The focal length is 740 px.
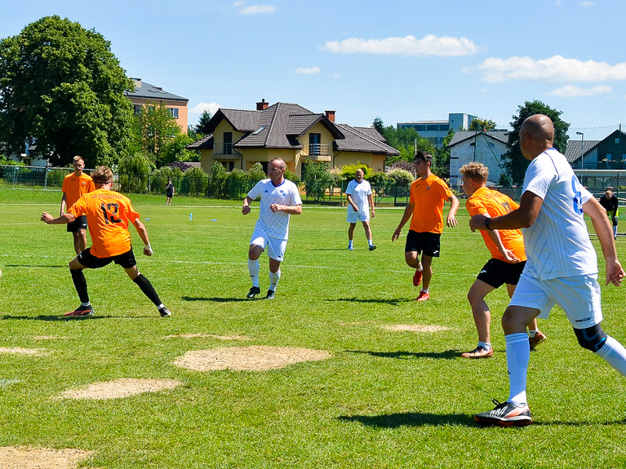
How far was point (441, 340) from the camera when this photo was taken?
7.98 meters

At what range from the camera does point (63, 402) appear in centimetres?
552

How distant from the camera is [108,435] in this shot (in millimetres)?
4795

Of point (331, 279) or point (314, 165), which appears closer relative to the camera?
point (331, 279)

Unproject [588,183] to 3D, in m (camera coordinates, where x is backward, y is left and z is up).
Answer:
(-36.68, -13.74, 2.52)

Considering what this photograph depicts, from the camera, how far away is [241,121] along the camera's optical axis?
2973 inches

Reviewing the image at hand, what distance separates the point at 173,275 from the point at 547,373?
826 centimetres

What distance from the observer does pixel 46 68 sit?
60.9 m

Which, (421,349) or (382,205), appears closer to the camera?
(421,349)

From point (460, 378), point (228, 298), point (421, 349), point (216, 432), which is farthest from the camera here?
point (228, 298)

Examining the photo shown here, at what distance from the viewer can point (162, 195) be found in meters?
54.9

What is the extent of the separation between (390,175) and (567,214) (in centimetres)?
6534

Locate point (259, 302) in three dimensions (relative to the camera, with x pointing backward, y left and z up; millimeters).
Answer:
(-10532, 767, -964)

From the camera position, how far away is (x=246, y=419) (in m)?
5.16

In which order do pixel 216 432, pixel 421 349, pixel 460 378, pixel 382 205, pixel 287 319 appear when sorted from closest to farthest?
pixel 216 432
pixel 460 378
pixel 421 349
pixel 287 319
pixel 382 205

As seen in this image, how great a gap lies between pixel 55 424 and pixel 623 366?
12.7ft

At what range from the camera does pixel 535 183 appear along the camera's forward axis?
478cm

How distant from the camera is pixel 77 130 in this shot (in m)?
61.4

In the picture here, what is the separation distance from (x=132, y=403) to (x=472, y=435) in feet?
8.16

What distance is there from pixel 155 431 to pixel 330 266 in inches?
410

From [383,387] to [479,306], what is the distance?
169 cm

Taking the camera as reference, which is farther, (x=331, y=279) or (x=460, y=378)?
(x=331, y=279)

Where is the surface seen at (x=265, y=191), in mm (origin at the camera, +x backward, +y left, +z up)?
(-10976, 702, 642)
